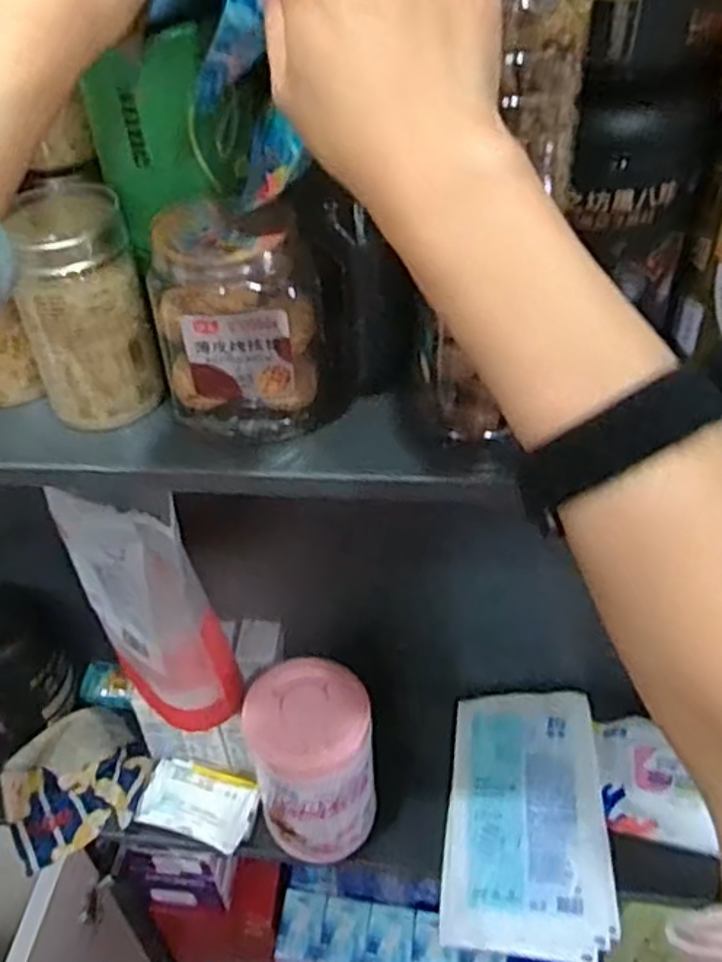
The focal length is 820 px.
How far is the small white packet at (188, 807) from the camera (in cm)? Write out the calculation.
Endpoints: (146, 785), (255, 823)
True size ~ 10.6 cm
Size in the image = sqrt((255 - 146)**2 + (823 - 785)**2) = 115 px
Distance = focal length * true size / size in the image = 820 * 10.6 / 115 = 75.6 cm
